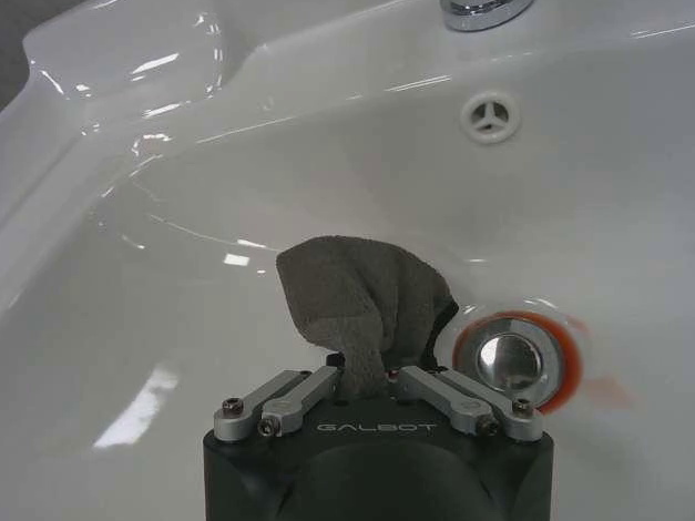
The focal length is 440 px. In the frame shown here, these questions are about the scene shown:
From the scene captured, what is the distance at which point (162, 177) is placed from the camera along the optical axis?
292mm

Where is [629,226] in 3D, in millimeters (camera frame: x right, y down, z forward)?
(140, -17, 215)

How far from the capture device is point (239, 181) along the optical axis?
0.281 m

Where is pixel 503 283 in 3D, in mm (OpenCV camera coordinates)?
(90, 13, 250)

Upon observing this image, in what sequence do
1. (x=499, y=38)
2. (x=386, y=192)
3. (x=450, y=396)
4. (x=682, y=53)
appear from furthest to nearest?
(x=386, y=192), (x=499, y=38), (x=682, y=53), (x=450, y=396)

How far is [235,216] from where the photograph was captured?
0.295 metres

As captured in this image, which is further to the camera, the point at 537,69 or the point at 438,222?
the point at 438,222

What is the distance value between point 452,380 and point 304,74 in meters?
0.206

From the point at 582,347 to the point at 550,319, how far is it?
0.068 ft

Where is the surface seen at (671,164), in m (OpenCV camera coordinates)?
(0.147, -0.043, 0.196)

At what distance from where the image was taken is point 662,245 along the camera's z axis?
0.692 feet

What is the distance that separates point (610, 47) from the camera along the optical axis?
7.08 inches

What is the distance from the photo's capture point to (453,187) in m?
0.241

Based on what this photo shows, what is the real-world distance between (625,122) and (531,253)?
3.07 inches

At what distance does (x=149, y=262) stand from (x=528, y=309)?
9.59 inches

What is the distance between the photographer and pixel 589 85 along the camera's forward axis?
0.617ft

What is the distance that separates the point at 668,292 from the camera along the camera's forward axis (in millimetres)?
211

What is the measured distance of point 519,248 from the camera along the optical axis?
24.3 centimetres

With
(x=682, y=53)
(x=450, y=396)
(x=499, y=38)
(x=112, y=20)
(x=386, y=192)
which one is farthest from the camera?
(x=112, y=20)

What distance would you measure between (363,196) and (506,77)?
10.2 cm

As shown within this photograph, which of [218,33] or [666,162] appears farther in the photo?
[218,33]

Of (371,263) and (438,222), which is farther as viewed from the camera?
(438,222)

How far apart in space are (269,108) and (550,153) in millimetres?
163
